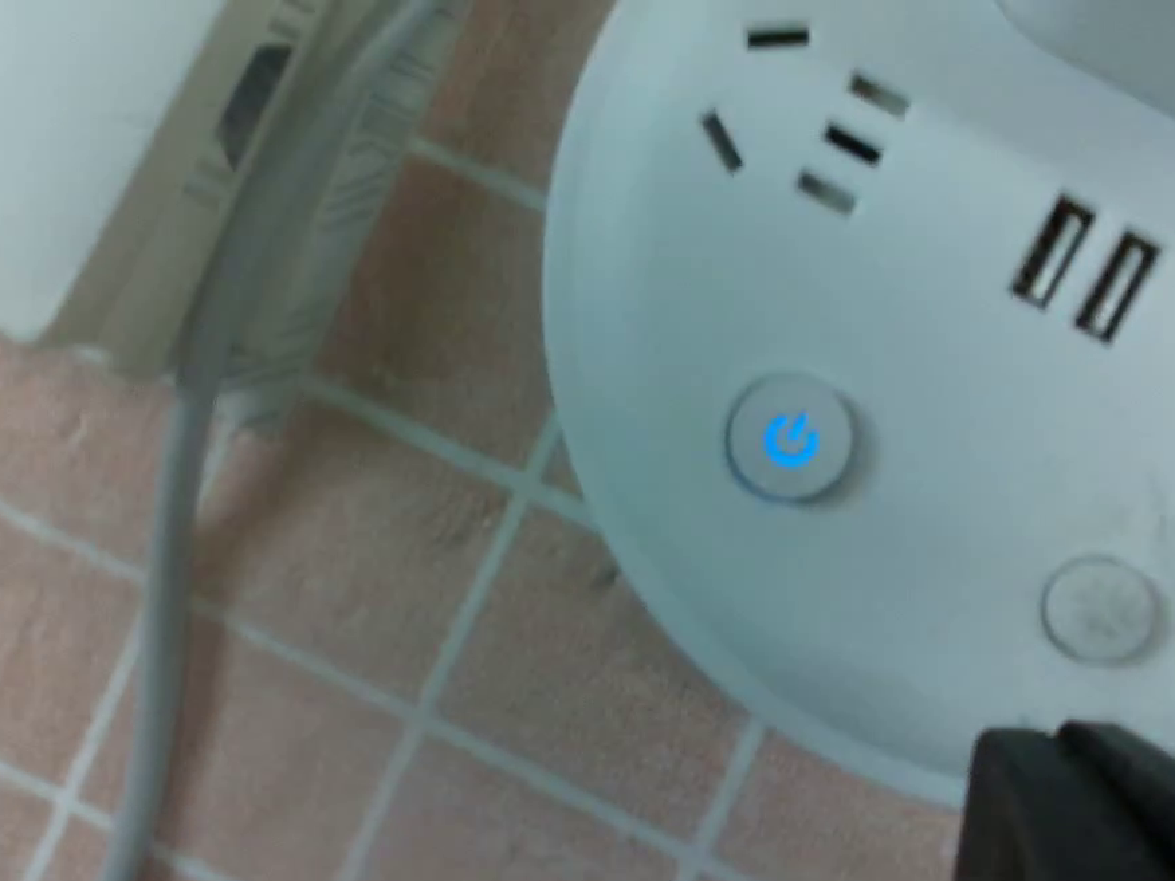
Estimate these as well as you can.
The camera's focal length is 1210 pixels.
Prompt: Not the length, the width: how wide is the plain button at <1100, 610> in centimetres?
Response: 1.6

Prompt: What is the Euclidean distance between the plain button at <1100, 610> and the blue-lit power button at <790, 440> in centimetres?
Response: 4.4

